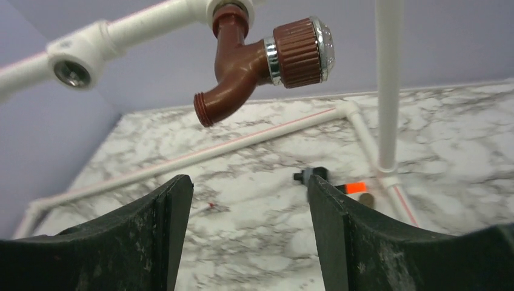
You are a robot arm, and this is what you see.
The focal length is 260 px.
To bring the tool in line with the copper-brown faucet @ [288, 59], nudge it right.
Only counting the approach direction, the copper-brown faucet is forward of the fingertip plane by 4.5 centimetres.
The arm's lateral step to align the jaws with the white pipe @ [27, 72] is 21.7 centimetres to the left.
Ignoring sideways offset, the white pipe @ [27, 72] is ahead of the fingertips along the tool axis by 13.5 centimetres.
